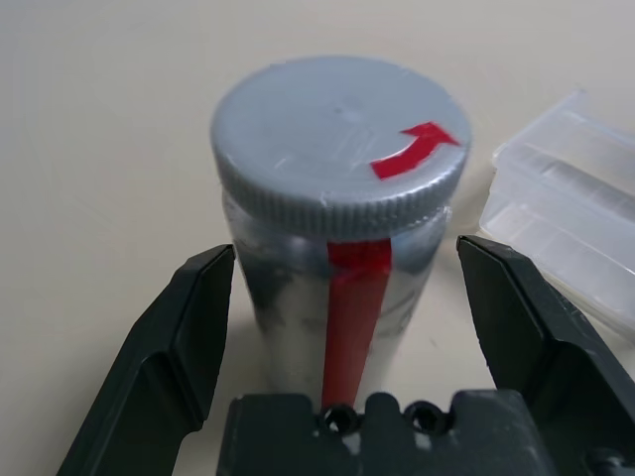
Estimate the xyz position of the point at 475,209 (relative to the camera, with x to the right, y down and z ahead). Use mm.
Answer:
(87, -17, 215)

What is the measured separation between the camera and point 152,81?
0.29 m

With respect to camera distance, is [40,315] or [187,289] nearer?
[187,289]

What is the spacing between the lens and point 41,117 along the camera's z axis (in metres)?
0.25

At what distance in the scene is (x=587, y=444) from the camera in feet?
0.23

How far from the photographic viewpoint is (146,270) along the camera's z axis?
0.18 m

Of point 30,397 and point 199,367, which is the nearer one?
point 199,367

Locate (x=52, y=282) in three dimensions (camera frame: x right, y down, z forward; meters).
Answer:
(-0.119, 0.018, 0.173)

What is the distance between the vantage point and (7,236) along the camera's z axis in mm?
188

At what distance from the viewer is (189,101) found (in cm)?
27.4

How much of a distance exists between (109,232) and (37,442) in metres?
0.10

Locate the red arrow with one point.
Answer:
(409, 157)

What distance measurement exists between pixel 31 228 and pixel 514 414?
0.22 m

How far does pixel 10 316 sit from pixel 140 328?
0.402ft

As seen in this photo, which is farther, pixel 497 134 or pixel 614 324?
pixel 497 134

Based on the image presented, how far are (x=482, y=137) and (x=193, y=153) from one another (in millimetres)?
190

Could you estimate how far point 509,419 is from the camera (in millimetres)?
61

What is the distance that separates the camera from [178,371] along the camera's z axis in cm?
7.8
